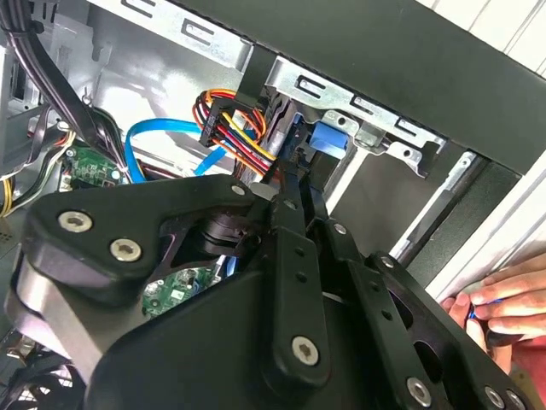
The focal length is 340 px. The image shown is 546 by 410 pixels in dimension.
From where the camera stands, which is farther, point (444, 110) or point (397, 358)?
point (444, 110)

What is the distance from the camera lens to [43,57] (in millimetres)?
165

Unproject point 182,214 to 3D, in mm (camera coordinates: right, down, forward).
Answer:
(-23, 3, 89)

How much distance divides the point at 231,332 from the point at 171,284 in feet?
1.096

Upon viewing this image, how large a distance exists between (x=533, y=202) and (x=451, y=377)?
36.7 cm

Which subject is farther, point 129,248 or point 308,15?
point 308,15

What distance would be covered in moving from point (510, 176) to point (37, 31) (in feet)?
0.752

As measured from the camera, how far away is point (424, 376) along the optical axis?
69 millimetres

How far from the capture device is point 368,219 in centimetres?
24.6

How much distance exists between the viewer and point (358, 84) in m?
0.131

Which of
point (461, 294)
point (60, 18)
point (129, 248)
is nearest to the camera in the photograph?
point (129, 248)

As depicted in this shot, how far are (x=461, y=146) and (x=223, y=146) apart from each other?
10.8 centimetres

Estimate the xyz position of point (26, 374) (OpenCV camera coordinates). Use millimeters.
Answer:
(-243, 170, 332)

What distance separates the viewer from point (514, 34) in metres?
0.287

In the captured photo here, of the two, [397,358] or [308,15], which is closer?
[397,358]

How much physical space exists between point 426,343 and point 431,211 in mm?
83

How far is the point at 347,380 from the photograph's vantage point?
0.069 m

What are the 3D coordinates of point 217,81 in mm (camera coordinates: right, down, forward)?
(-47, -106, 294)

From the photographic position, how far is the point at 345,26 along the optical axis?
0.122 m

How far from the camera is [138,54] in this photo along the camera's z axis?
28.1cm

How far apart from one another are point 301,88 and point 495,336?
1.290 ft

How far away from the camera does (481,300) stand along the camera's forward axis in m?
0.387

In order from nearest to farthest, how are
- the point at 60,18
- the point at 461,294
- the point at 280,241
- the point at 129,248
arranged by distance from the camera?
the point at 129,248
the point at 280,241
the point at 60,18
the point at 461,294
